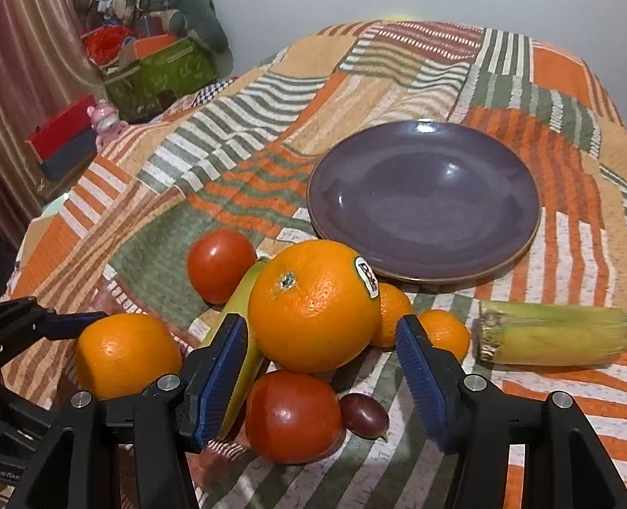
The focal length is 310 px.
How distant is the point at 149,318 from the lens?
0.530 ft

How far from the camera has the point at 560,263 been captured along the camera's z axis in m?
0.172

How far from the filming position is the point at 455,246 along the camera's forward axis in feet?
0.663

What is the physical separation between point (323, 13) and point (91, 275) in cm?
134.0

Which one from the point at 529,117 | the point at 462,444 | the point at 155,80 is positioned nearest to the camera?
the point at 462,444

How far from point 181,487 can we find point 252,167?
30.2 centimetres

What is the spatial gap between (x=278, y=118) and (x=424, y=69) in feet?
0.779

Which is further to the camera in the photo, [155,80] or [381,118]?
[155,80]

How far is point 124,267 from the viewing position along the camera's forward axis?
224 millimetres

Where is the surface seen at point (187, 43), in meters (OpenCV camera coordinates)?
(-0.623, -1.023, 1.190)

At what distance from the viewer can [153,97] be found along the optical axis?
116.5 cm

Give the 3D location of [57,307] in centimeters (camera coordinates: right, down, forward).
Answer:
(-24.4, 5.3, 22.3)

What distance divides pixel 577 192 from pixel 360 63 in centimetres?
35.5

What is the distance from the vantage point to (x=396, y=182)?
0.256 m

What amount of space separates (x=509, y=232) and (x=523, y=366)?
9.7cm

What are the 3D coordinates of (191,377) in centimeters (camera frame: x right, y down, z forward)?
(-3.4, 3.5, 7.9)

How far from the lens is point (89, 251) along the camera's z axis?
0.926 feet

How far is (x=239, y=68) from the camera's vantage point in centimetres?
140.7

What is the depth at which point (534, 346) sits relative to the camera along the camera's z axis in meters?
0.125

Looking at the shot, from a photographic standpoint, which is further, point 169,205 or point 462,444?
point 169,205

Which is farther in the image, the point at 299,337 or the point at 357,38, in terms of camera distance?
the point at 357,38

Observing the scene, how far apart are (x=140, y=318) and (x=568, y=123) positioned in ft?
1.621

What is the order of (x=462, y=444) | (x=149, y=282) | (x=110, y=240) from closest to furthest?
(x=462, y=444)
(x=149, y=282)
(x=110, y=240)
